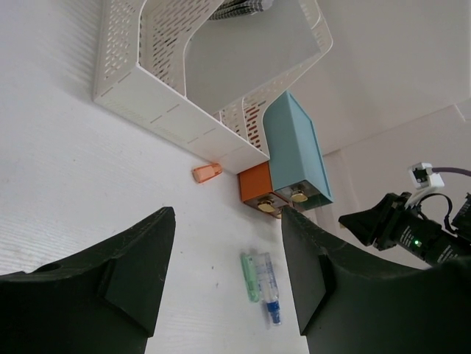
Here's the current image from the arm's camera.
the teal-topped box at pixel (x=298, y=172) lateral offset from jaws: right 122 mm
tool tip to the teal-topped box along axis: 272 mm
